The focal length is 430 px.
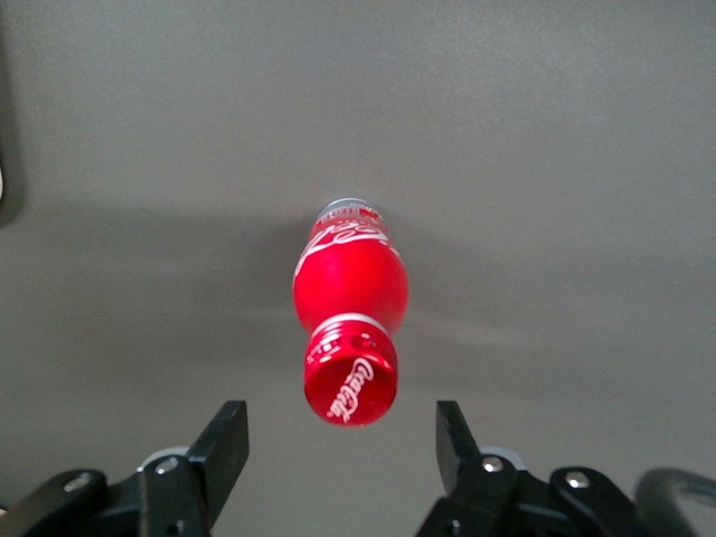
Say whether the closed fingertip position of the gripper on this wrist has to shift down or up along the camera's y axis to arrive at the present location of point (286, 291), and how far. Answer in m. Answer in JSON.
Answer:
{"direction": "up", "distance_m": 0.038}

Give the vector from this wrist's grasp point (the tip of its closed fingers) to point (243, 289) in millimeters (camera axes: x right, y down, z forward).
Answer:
(-73, -39, 142)

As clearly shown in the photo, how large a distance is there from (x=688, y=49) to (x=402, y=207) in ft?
0.651

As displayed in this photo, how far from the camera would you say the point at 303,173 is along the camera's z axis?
27.6 cm

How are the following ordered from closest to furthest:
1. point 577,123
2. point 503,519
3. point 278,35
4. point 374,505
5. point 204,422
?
point 503,519 → point 278,35 → point 577,123 → point 204,422 → point 374,505

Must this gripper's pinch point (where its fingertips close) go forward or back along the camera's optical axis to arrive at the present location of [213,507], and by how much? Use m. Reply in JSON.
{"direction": "back", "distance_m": 0.038}

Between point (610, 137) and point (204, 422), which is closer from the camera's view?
point (610, 137)

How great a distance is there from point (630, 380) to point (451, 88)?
0.259 m

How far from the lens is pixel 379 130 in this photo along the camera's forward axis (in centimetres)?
26.9

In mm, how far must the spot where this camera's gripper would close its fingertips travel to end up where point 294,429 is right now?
196

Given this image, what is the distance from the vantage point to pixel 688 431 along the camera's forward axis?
348 mm

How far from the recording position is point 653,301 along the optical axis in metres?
0.312

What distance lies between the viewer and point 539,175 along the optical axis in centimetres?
28.1

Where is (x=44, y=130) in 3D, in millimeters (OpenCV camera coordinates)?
(-196, -85, 262)

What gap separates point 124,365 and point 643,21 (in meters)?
0.410

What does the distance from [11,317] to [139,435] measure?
4.88 inches

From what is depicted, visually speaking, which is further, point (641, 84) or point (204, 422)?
point (204, 422)

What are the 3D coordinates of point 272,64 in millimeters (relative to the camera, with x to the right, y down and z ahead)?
(-54, -123, 256)

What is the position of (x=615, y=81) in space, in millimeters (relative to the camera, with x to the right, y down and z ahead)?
(157, -117, 265)

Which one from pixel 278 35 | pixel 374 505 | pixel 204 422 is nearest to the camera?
pixel 278 35

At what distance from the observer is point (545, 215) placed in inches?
11.39

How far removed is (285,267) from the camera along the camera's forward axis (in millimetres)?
294

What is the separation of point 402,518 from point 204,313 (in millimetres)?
240

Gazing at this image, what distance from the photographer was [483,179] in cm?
28.1

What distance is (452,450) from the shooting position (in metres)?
0.109

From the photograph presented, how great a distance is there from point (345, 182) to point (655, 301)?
0.240 meters
